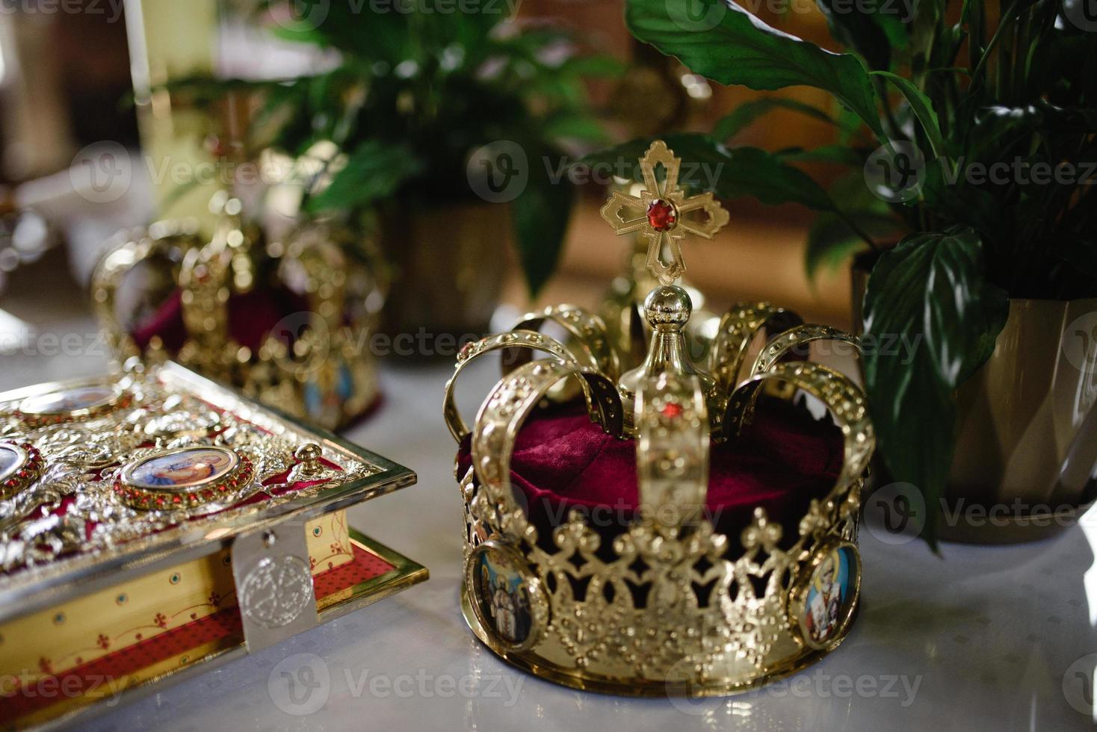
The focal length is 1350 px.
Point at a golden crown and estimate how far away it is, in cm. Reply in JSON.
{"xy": [668, 540], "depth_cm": 59.8}
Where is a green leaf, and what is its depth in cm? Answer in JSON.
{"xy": [926, 351], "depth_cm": 60.2}
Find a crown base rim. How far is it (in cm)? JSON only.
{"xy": [642, 684], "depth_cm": 62.3}
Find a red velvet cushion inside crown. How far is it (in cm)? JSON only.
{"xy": [735, 468], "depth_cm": 66.3}
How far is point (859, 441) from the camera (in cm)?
62.0
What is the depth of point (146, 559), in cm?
59.7
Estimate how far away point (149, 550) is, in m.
0.600
